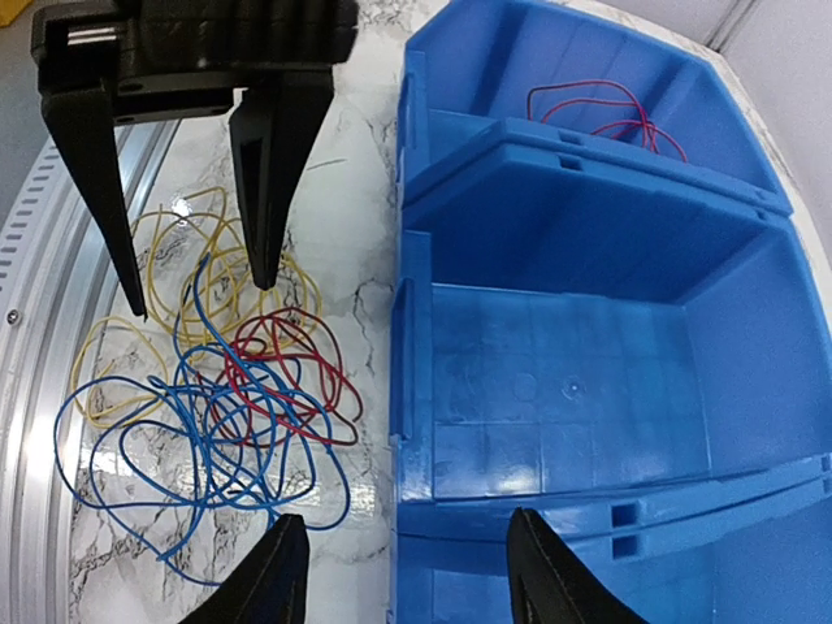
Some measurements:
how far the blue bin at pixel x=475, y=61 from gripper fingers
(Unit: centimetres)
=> 30.0 centimetres
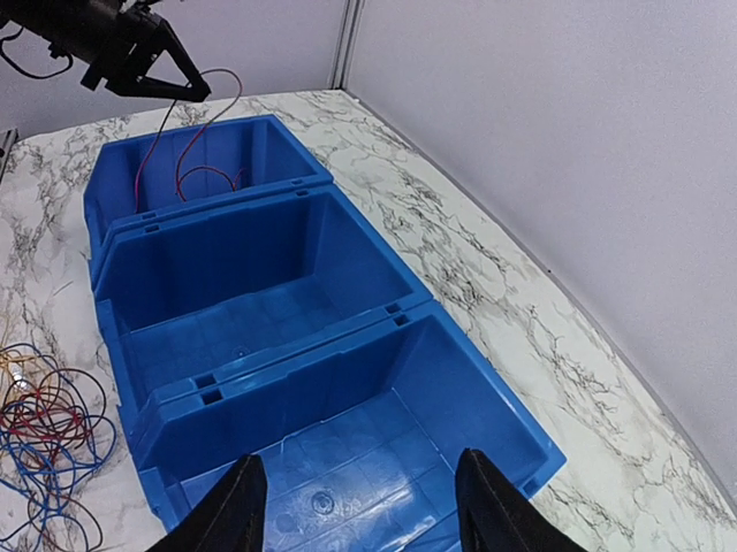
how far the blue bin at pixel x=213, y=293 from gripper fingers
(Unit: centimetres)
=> 30.6 centimetres
